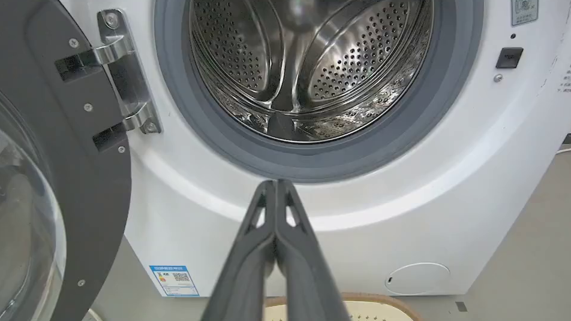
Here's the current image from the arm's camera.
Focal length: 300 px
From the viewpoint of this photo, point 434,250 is 0.473 m away.
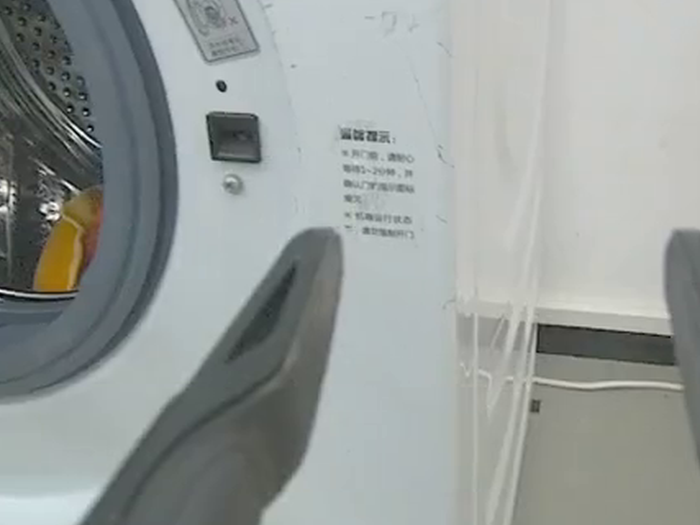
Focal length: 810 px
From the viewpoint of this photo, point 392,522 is 0.408 m away.
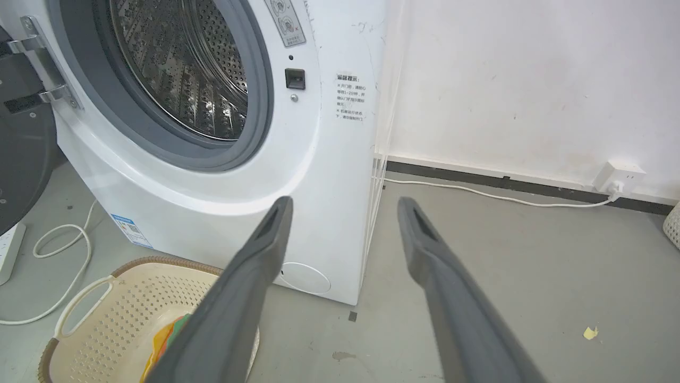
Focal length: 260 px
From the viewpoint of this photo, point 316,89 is 0.291 m away.
